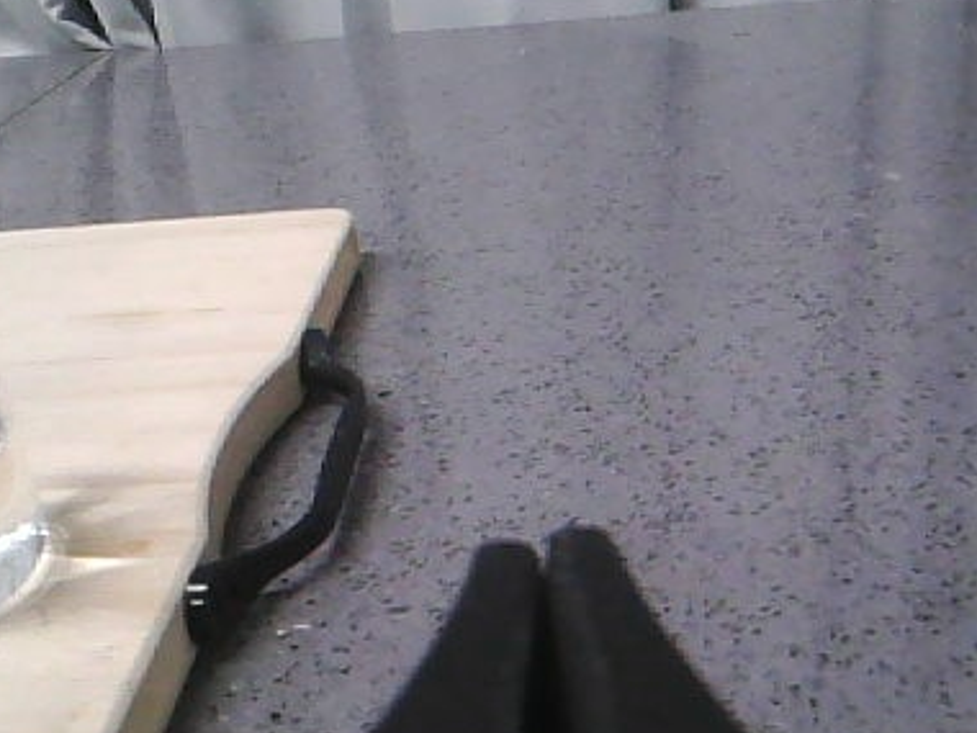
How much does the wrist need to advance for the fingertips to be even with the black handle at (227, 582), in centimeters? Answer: About 10.9 centimeters along the axis.
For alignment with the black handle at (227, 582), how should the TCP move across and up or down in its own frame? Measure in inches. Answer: You'd move 2.4 inches to the left and 2.7 inches down.
